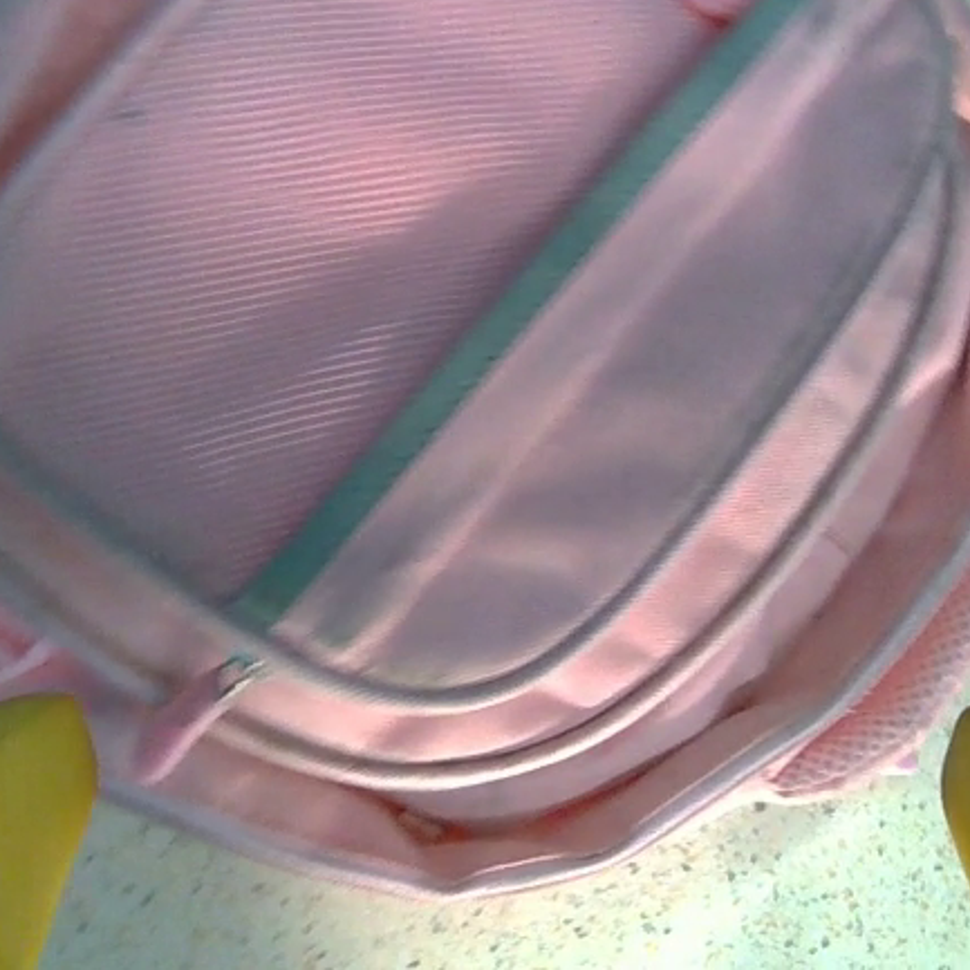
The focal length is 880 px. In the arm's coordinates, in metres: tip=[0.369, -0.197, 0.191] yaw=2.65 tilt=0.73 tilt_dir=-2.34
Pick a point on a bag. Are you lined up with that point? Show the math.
Bag: pixel (406, 348)
Spot straight below the gripper: (423, 700)
Error right in the picture ≈ -0.005 m
Error up in the picture ≈ 0.069 m
Picture right, in the arm's axes = (cos(yaw), sin(yaw)) = (cos(2.65), sin(2.65)) = (-0.882, 0.472)
Picture up, in the arm's axes = (-sin(yaw), cos(yaw)) = (-0.472, -0.882)
Move = error right * picture right + error up * picture up = -0.005 * (-0.882, 0.472) + 0.069 * (-0.472, -0.882) = (-0.028, -0.063) m
New position = tip + move = (0.369, -0.197) + (-0.028, -0.063) = (0.341, -0.260) m
Distance to move = sqrt((-0.028)^2 + (-0.063)^2) = 0.069 m
Lined up (within 0.02 m)? 0.069 >= 0.02, so no
